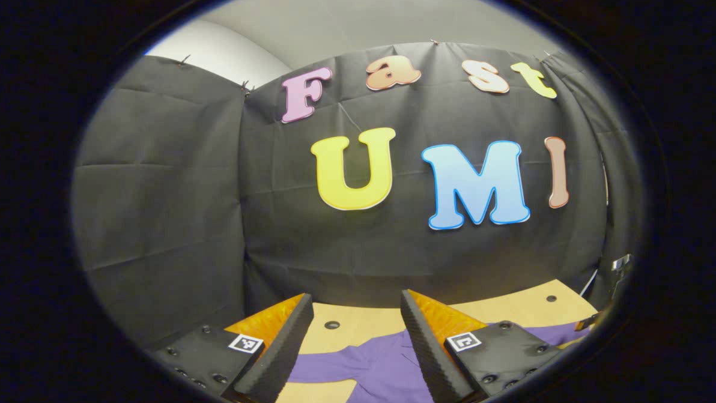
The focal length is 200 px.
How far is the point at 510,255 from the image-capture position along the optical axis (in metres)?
0.51

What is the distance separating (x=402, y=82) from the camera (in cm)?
68.7

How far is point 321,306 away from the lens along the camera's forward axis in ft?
2.34

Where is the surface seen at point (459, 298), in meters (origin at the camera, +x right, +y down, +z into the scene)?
(0.390, 0.418, 0.570)

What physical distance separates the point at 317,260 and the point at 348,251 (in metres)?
0.15

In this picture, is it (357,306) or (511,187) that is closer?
(511,187)

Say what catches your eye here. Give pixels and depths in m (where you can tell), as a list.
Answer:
- table (362, 334): 0.502 m
- purple garment (387, 372)

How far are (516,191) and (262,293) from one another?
1287 mm

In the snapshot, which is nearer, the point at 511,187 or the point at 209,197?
the point at 511,187

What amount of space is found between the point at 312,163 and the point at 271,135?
35.9 cm

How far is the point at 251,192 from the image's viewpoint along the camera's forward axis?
92.5cm

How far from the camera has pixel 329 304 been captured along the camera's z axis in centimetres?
72.8

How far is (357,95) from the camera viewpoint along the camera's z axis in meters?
0.77

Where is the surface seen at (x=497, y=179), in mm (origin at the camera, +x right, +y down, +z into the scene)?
(474, -91, 527)

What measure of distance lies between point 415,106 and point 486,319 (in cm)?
94.5

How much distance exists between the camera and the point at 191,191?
66.7cm

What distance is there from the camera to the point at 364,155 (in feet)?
2.44

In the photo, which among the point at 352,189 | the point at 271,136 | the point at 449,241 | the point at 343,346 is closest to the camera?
the point at 343,346
